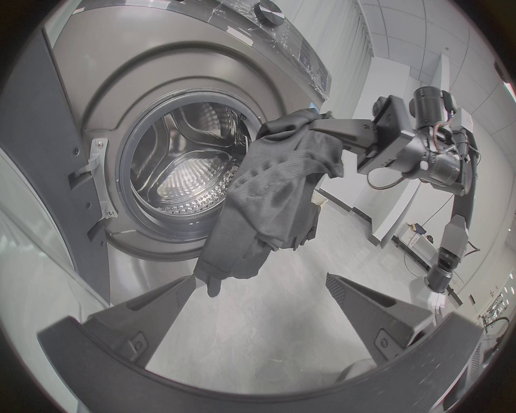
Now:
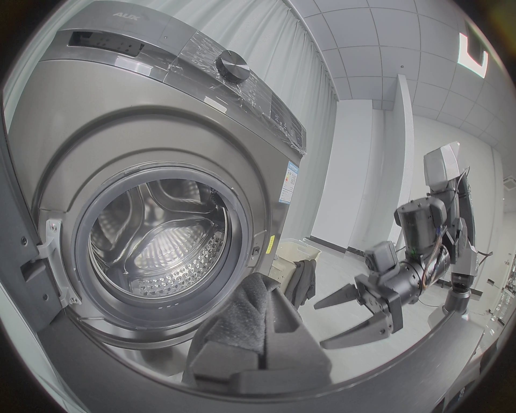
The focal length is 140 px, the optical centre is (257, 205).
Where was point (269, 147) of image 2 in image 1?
[294, 86]
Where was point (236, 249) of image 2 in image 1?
hidden
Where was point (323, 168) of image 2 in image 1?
hidden
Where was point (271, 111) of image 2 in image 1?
[300, 54]
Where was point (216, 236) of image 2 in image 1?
[233, 169]
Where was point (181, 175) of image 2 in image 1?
[219, 99]
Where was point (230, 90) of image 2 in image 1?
[266, 33]
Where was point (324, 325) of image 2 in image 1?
[318, 267]
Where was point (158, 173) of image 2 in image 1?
[202, 96]
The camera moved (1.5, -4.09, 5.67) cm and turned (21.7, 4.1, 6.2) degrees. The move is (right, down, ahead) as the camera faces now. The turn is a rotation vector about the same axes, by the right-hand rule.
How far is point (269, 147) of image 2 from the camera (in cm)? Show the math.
In image 1: (294, 86)
Lens distortion: too large to triangulate
Depth ≈ 28.5 cm
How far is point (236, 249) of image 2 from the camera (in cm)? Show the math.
In image 1: hidden, so can't triangulate
Depth ≈ 32.5 cm
